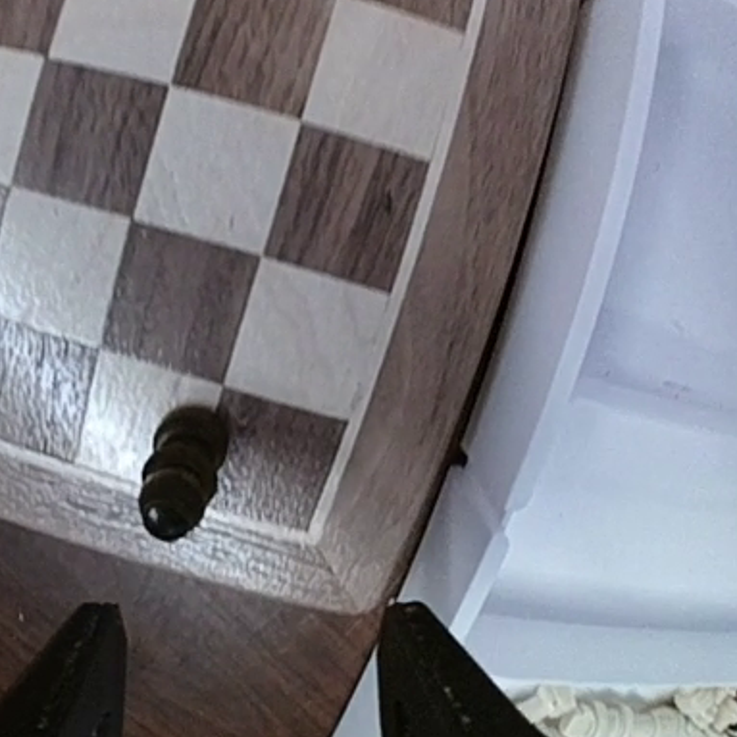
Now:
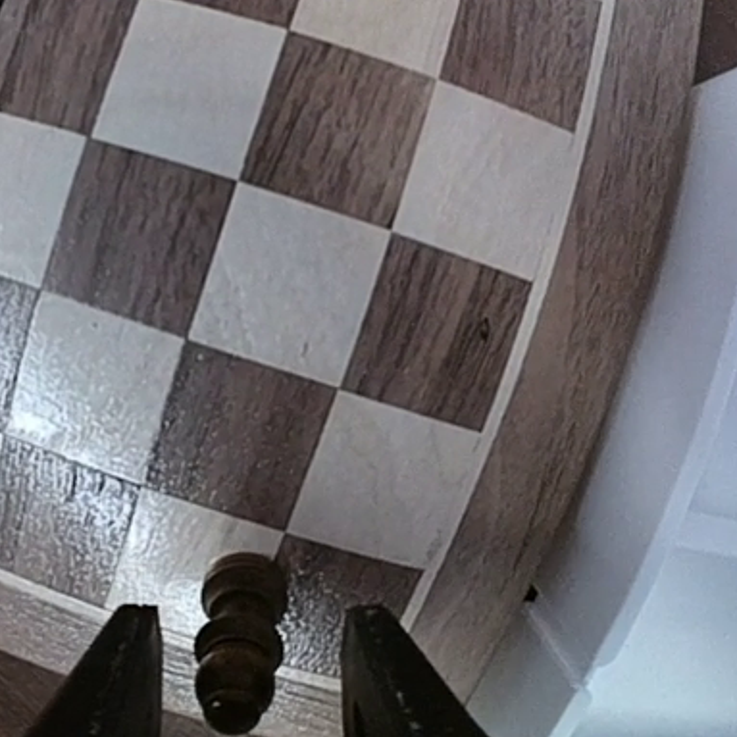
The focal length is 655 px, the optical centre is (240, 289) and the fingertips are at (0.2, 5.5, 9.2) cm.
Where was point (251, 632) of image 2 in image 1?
[187, 459]
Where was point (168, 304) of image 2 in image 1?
[116, 191]
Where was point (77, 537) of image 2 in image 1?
[47, 400]
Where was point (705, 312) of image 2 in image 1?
[591, 186]
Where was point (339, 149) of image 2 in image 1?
[254, 54]
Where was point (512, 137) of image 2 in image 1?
[407, 39]
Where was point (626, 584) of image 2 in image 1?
[530, 430]
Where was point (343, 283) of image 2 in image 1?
[261, 166]
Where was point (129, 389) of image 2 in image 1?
[86, 265]
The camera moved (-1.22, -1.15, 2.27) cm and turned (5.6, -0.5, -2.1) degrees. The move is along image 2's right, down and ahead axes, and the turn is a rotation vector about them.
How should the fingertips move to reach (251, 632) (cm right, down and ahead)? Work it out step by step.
Match in image 1: (187, 459)
Lens distortion: too large to triangulate
Depth ≈ 9.5 cm
Right of the camera ≈ 0.2 cm
Down from the camera ≈ 5.5 cm
Offset = (right, down, depth) - fingertips = (0.2, 5.5, 9.5) - (0.2, 5.5, 9.2) = (0.0, 0.0, 0.3) cm
Between the fingers? yes
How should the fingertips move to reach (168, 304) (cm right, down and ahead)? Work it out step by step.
Match in image 1: (116, 191)
Lens distortion: small
With the camera's turn undone = (116, 191) rotated by (-5.6, 0.5, 2.1) degrees = (126, 251)
Disparity in y = 251 - 304 = -53 px
Pixels from centre = 251 - 289 = -38 px
Depth = (focal length · move down - pixels from centre · move ahead) / disparity = (655 · (-1.15) - (-38) · 2.27) / (-53) = (-753.25 - (-86.26)) / (-53) = -666.99 / (-53) = 12.6 cm
Right of the camera = (x - centre x) · depth / focal length = (168 - 240) · 12.6 / 655 = -1.4 cm
Down from the camera = (y - centre y) · depth / focal length = (304 - 289) · 12.6 / 655 = 0.3 cm
Offset = (right, down, depth) - fingertips = (-1.4, 0.3, 12.6) - (0.2, 5.5, 9.2) = (-1.6, -5.2, 3.4) cm
Between the fingers? no
